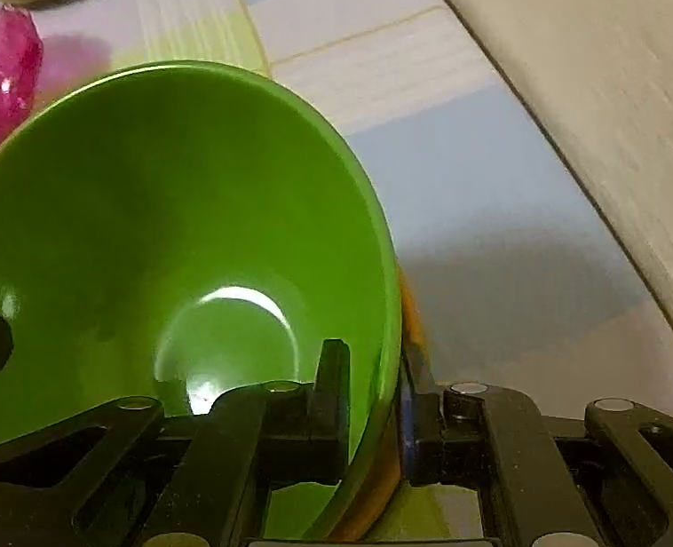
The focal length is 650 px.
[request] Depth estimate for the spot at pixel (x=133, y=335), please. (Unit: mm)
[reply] 203mm.
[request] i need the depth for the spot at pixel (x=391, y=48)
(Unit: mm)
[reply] About 379mm.
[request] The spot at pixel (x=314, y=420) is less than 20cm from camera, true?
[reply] Yep
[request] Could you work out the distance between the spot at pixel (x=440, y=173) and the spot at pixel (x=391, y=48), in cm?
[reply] Approximately 9.8cm.
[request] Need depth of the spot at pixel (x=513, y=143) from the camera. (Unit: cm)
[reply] 32.8cm, roughly.
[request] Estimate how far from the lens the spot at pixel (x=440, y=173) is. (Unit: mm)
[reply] 331mm from the camera.
